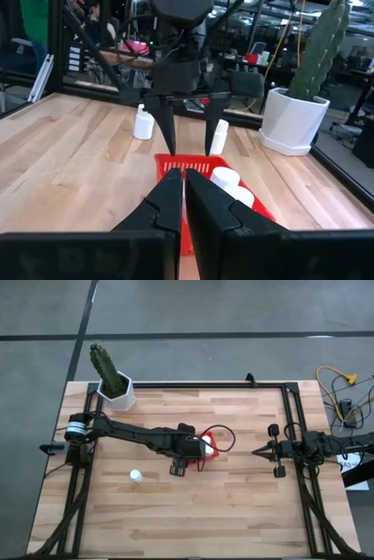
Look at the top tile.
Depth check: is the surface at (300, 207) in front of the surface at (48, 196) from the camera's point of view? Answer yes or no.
no

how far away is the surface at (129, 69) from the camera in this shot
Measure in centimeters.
167.9

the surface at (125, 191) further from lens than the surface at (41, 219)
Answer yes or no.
yes

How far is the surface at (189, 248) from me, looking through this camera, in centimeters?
28.8

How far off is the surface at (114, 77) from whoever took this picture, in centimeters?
70.2

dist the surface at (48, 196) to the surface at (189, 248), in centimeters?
19.7

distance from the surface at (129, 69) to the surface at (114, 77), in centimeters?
103.9

